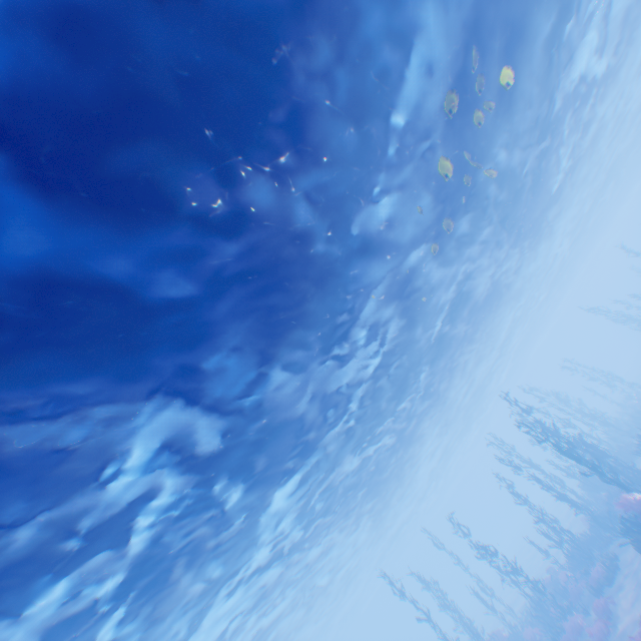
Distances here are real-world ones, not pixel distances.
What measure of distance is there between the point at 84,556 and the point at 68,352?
21.5 feet

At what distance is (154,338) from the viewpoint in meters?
7.13

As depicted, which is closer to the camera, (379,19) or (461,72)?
(379,19)

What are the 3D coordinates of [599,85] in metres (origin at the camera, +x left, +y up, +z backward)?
(-16.86, 14.20, -19.38)

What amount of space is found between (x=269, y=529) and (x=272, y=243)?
1504cm

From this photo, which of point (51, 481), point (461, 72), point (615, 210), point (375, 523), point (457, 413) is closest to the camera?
point (51, 481)

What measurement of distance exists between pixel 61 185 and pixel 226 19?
3.85 meters

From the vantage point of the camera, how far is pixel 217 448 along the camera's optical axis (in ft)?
34.2

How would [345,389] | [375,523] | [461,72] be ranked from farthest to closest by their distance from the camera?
[375,523], [345,389], [461,72]

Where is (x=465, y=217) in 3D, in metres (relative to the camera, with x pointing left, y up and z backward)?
(-6.83, 4.84, -15.12)

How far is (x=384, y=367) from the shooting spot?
16.7 metres

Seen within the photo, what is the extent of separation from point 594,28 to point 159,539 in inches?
1115

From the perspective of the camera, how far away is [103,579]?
9.60m

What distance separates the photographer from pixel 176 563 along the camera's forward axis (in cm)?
1190

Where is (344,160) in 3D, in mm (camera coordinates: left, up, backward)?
(-624, 4237, -8500)

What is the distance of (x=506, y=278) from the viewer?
25.3 metres

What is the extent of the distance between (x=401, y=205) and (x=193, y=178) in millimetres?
7371

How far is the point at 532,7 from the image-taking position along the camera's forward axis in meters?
11.1

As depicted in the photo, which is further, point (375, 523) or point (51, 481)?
point (375, 523)

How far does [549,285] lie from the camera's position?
41.4 m

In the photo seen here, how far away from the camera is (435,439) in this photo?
3616 cm

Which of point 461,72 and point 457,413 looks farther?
point 457,413

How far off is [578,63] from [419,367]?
693 inches
